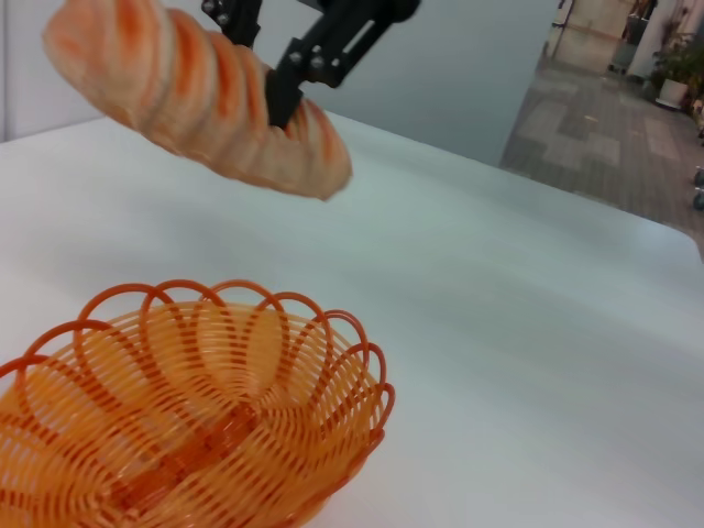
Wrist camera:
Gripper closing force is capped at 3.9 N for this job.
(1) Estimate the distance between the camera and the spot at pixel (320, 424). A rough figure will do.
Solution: about 12in
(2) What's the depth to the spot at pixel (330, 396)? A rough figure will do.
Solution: about 12in
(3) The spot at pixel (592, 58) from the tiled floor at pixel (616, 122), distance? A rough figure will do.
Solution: about 46in
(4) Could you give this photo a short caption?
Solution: Gripper holding bread above a woven basket
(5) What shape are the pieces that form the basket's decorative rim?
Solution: Rounded loops
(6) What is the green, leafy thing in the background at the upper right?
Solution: A potted plant
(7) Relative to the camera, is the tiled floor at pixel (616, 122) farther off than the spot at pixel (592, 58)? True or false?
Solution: false
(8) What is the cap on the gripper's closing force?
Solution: 3.9 N
